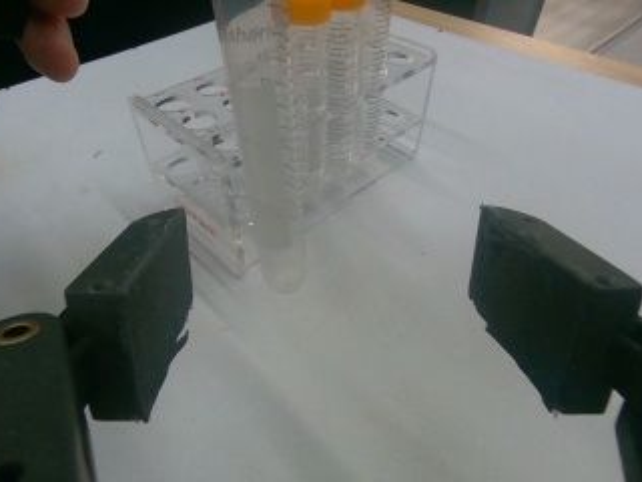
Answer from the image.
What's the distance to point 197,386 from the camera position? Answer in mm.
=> 187 mm
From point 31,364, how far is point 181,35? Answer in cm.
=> 48.3 cm
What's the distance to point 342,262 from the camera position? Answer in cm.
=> 23.8 cm
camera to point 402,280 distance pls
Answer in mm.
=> 230 mm
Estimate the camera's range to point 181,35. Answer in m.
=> 0.463 m
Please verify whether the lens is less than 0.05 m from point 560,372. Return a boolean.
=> false
